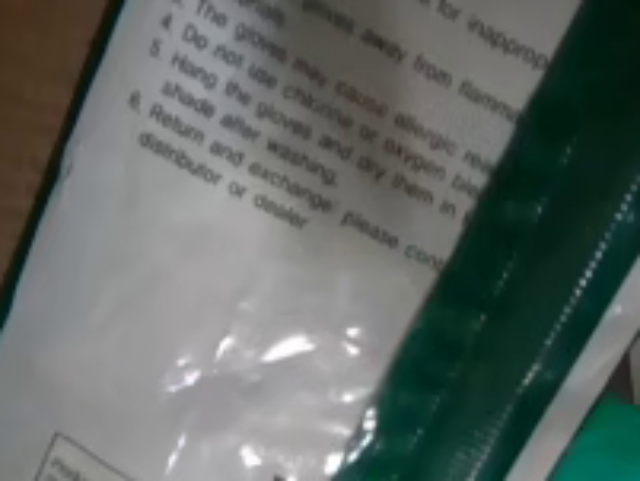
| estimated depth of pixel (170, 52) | 13.5 cm |
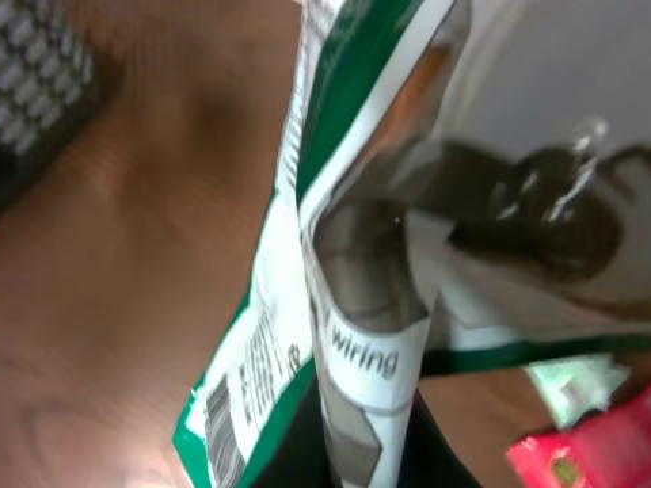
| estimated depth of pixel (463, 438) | 41.0 cm |
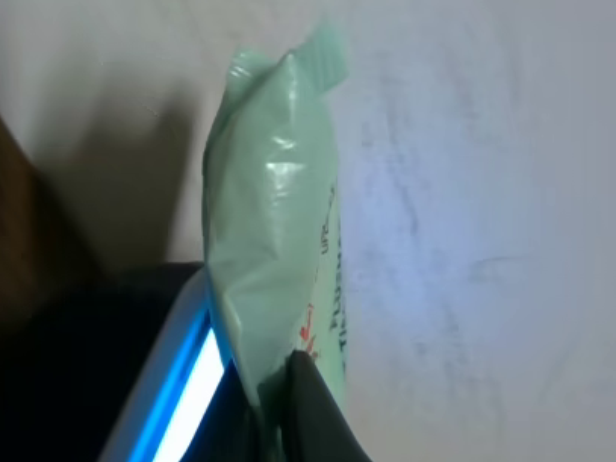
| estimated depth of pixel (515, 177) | 17.2 cm |
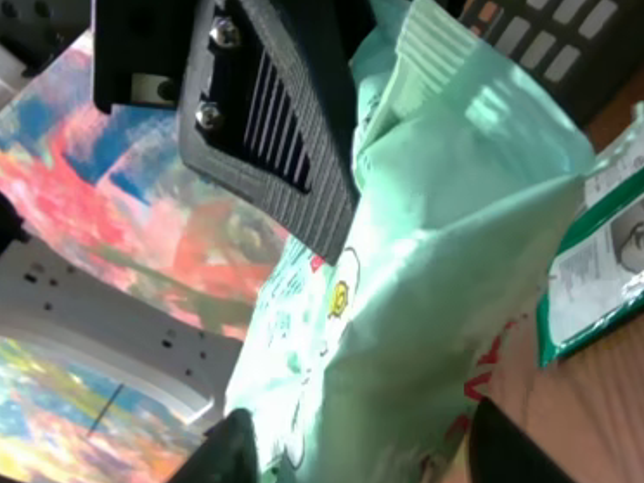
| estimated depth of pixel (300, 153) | 10.6 cm |
